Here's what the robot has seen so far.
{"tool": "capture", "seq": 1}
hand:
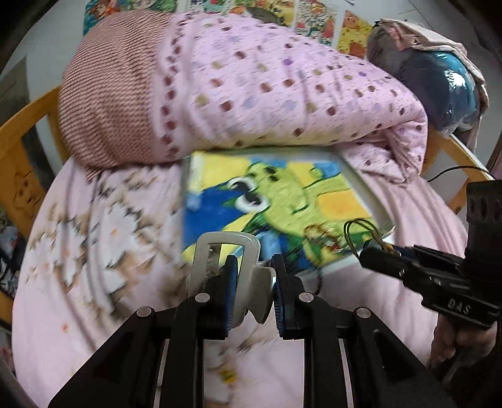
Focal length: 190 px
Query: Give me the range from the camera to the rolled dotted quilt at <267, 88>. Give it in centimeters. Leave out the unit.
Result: 27.7
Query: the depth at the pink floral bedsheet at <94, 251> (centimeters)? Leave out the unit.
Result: 20.4
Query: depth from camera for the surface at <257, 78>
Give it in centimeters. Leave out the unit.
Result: 27.5
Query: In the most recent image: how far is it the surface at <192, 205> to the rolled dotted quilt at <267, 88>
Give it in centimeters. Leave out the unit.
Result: 22.8
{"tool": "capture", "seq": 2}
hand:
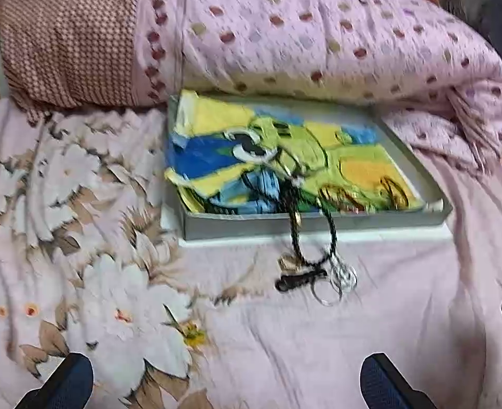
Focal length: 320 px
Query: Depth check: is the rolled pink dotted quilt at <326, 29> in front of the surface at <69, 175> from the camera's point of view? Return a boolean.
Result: false
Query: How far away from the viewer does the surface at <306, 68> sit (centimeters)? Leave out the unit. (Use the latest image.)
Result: 42.3
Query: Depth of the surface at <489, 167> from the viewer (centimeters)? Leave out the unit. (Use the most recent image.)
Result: 49.7
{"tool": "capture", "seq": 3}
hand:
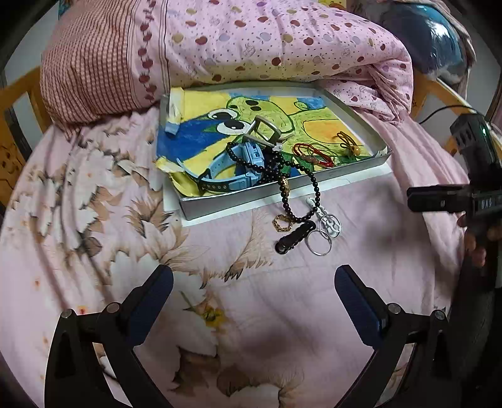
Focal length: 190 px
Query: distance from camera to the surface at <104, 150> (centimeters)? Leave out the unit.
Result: 23.5
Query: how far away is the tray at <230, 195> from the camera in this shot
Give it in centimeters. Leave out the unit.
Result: 18.1
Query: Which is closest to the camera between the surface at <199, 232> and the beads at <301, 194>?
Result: surface at <199, 232>
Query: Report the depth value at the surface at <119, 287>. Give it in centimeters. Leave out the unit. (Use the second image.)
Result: 24.0
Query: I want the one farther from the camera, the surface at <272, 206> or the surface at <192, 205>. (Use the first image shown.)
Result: surface at <272, 206>
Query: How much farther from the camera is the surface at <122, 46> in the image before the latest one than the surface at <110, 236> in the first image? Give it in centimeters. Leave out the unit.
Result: 13.4
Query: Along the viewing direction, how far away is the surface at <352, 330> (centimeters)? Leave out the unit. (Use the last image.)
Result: 13.7
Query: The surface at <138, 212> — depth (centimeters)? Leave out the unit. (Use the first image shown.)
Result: 28.2
